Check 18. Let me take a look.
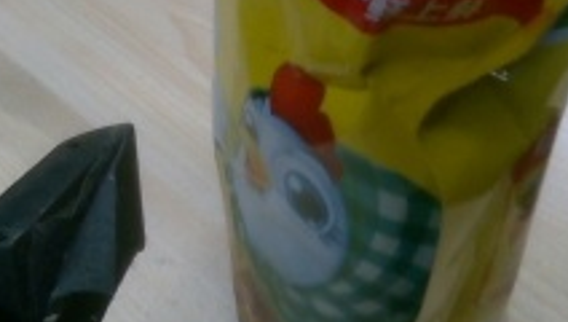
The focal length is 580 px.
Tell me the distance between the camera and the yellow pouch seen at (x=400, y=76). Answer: That's 74mm.
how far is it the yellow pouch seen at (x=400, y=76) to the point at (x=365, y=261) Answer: It comes to 32mm.
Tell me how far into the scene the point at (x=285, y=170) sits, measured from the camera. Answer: 91mm, roughly.
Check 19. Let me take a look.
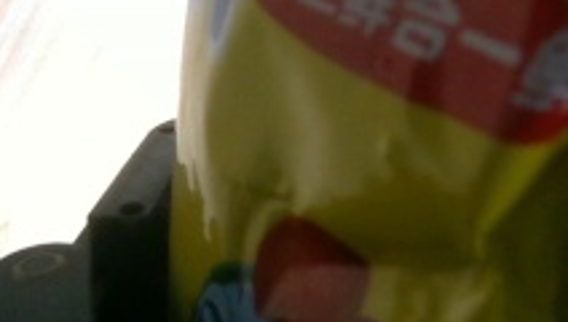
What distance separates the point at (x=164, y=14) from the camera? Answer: The point at (x=164, y=14) sits about 255mm away.
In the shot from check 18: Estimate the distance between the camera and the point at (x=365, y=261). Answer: Estimated at 91mm.
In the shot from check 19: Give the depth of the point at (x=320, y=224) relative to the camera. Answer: The point at (x=320, y=224) sits about 64mm away.
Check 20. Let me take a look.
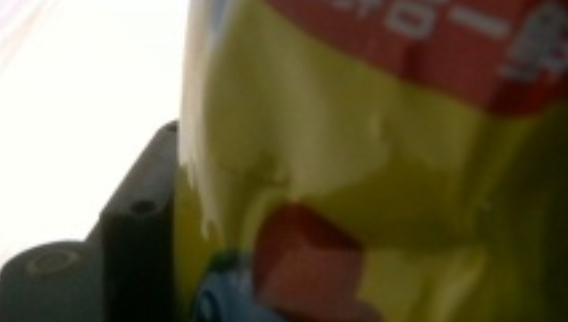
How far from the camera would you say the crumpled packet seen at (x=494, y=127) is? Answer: Roughly 49mm from the viewpoint.
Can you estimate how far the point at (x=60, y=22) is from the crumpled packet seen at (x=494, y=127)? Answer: It's about 229mm.
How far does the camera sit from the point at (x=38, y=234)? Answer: 319mm or so.
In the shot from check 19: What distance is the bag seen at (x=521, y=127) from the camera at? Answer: Looks like 50mm.
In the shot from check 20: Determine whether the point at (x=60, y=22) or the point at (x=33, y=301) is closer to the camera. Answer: The point at (x=33, y=301) is nearer.
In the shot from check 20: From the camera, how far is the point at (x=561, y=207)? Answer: Approximately 50mm.
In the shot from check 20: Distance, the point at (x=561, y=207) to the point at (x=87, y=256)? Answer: Close to 63mm.
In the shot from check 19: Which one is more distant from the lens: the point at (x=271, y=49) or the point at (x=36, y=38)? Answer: My answer is the point at (x=36, y=38).
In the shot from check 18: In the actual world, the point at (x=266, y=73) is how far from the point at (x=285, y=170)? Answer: I get 20mm.
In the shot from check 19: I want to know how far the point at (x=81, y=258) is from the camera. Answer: Close to 88mm.
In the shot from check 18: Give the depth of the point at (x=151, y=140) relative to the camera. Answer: I'd estimate 215mm.
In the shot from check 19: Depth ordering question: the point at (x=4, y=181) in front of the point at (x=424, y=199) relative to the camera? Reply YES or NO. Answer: NO.
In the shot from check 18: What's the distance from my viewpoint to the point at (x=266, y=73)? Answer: That's 75mm.
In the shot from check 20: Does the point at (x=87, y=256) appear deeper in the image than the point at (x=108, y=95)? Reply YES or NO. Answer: NO.
